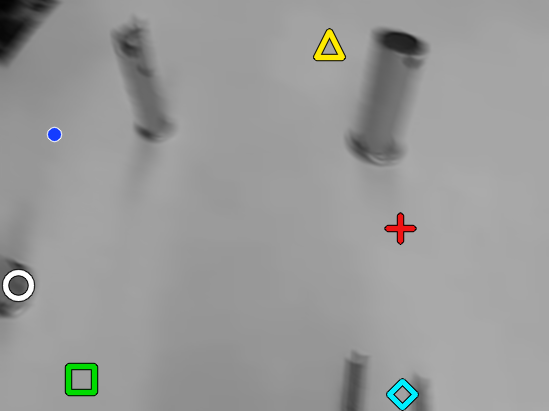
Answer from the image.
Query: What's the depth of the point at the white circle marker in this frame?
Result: Approximately 16 cm.
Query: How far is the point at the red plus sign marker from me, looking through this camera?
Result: I'd estimate 17 cm.
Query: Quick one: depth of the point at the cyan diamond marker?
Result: Roughly 13 cm from the viewpoint.
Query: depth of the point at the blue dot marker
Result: Maybe 22 cm.
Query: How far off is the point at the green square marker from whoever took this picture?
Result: It's about 14 cm away.
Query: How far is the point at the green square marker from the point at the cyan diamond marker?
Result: That's roughly 12 cm.
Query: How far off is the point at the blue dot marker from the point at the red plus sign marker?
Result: Best guess: 21 cm.
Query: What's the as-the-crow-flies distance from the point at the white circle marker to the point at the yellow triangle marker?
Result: Estimated: 23 cm.
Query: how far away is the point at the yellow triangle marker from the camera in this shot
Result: Close to 26 cm.
